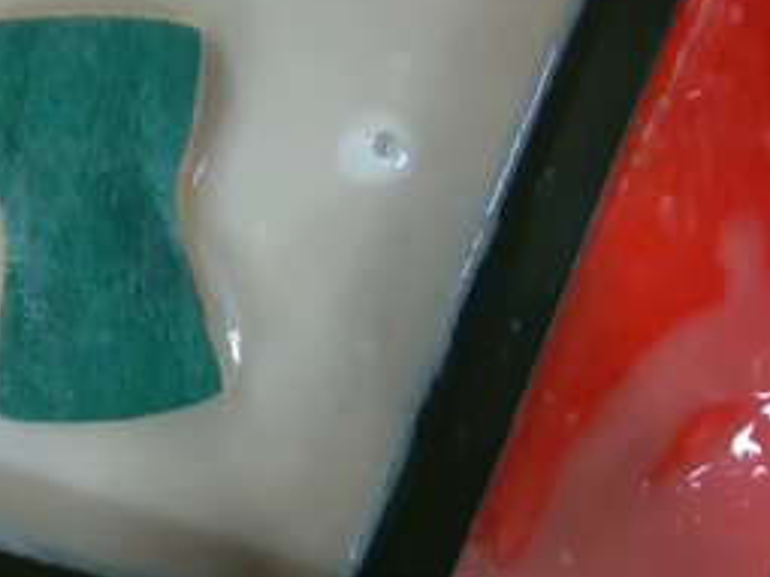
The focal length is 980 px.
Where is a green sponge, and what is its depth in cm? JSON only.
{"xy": [98, 215], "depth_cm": 23.0}
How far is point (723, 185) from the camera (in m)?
0.28
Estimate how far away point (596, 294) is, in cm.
27.3
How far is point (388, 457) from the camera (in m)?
0.26
